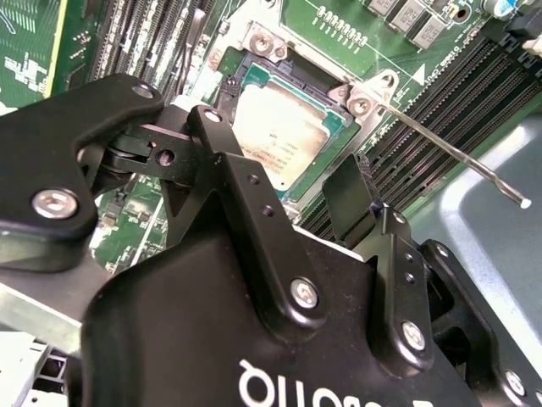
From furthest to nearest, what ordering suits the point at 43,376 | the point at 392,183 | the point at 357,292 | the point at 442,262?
the point at 43,376, the point at 392,183, the point at 442,262, the point at 357,292

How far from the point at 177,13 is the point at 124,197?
9.8 centimetres

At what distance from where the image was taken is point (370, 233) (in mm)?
121

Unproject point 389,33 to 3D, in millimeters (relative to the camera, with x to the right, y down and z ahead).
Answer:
(44, -62, 123)

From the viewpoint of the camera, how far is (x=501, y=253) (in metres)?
0.135

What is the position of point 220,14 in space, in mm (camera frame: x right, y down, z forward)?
(-17, -67, 120)

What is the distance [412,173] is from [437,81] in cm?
4.3

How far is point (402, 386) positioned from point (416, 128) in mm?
80

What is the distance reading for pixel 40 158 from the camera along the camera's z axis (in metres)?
0.065

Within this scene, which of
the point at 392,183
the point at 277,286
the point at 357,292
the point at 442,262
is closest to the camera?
the point at 277,286

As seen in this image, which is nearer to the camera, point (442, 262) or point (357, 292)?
point (357, 292)

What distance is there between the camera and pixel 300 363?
0.207 ft

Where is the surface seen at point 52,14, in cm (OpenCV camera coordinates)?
(-8.0, -6.9, 12.2)

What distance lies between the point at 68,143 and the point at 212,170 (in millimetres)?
37

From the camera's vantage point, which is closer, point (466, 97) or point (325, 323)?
point (325, 323)

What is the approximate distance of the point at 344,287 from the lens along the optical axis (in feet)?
0.282

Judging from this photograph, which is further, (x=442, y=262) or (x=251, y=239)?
(x=442, y=262)

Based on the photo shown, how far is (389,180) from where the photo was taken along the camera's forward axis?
16.2cm

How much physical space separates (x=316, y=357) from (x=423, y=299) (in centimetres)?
4.0

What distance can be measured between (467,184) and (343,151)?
0.064 meters

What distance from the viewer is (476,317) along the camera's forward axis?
0.101 meters

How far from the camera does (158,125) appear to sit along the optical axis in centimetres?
10.5

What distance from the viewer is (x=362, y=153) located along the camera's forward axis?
0.155m
